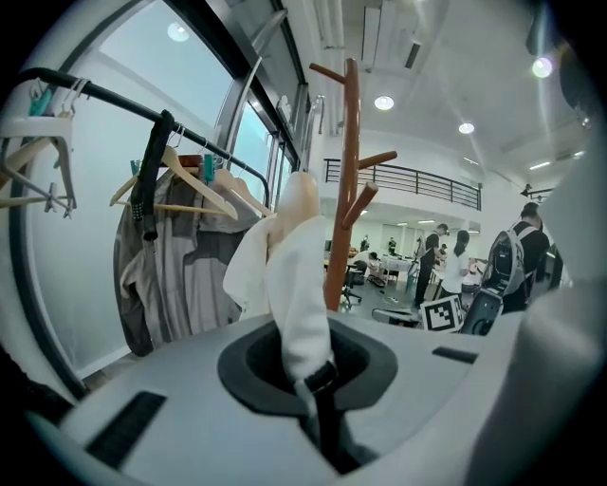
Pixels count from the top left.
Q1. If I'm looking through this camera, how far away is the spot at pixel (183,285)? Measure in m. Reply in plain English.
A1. Its depth is about 0.33 m.

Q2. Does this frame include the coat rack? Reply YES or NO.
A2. YES

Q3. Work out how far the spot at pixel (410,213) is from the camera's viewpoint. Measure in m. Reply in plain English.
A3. The depth is 4.18 m.

